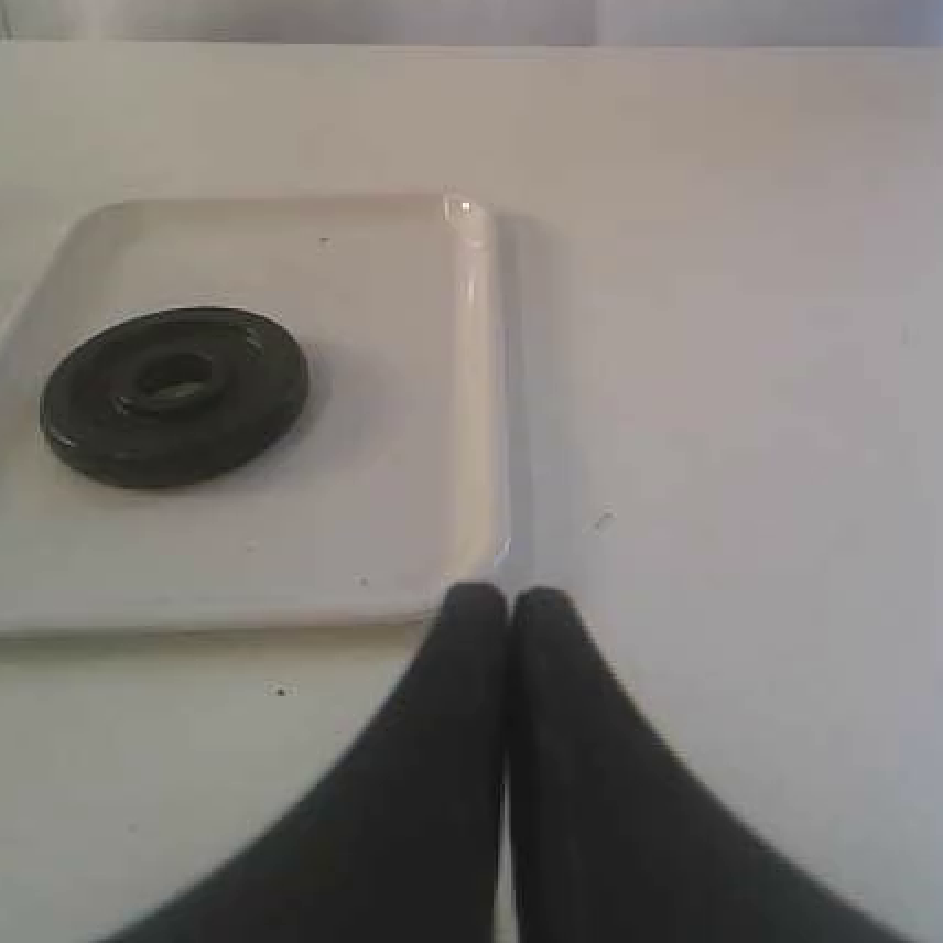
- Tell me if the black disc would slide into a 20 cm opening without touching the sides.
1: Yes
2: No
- 1
